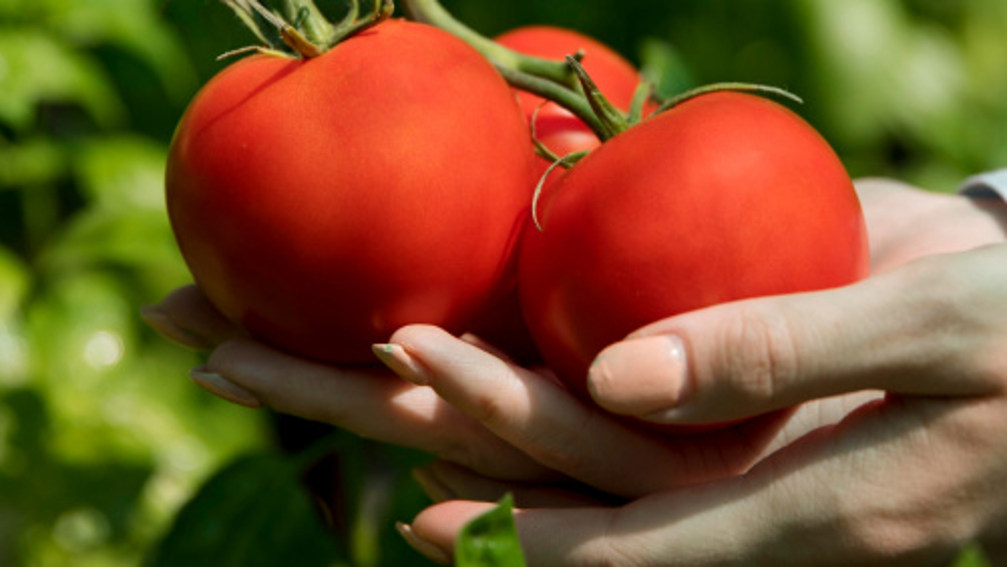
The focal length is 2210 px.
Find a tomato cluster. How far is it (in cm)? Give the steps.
Pixel: (469, 214)
Edges: (167, 183), (861, 214)
Apparent size = sqrt((861 - 167)^2 + (214 - 183)^2) = 695 px
Actual size: about 14.1 cm
Depth = focal length * actual size / apparent size = 2210 * 14.1 / 695 = 44.8 cm
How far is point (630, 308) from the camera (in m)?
0.440
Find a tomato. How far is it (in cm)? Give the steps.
Pixel: (352, 190)
Edges: (179, 238), (525, 137)
Apparent size = sqrt((525 - 179)^2 + (238 - 137)^2) = 360 px
Actual size: about 7.4 cm
Depth = focal length * actual size / apparent size = 2210 * 7.4 / 360 = 45.4 cm
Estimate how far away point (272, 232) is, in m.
0.450
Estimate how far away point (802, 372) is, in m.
0.423
